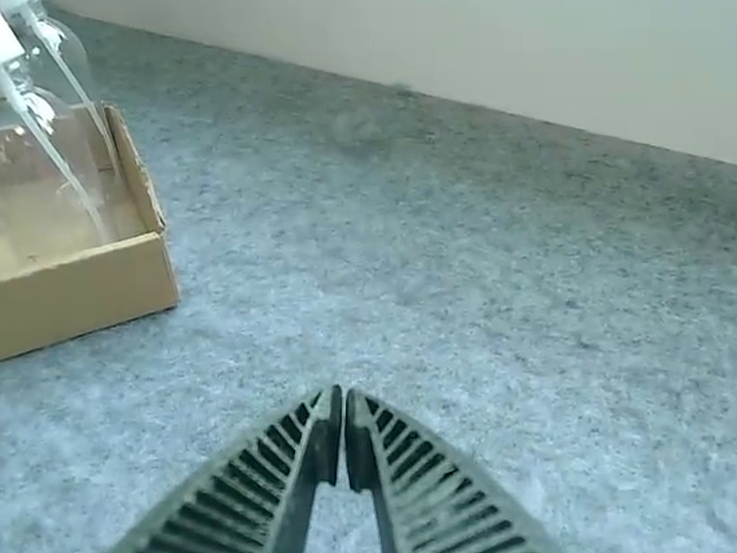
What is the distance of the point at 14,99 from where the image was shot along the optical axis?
0.733ft

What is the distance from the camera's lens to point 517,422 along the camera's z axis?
23.0 cm

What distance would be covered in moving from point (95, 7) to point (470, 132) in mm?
407

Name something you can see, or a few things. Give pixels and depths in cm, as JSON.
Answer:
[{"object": "box", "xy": [71, 286], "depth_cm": 24.6}]

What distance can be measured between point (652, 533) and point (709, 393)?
0.07m

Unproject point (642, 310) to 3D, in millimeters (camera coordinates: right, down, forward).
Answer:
(129, 16, 279)

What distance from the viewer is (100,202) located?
263mm

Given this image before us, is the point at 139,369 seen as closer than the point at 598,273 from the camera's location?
Yes

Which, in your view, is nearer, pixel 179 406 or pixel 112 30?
pixel 179 406

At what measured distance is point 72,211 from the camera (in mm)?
257

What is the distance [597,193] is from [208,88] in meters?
0.30

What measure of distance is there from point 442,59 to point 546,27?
0.08m

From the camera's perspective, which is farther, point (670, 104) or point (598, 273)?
point (670, 104)

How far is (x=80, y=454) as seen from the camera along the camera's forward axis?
0.22 meters

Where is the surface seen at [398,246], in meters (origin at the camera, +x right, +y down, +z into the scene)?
(0.016, -0.016, 0.317)

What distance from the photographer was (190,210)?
1.123 feet

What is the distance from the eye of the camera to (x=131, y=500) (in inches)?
8.15

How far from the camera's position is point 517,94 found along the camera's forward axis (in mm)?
430
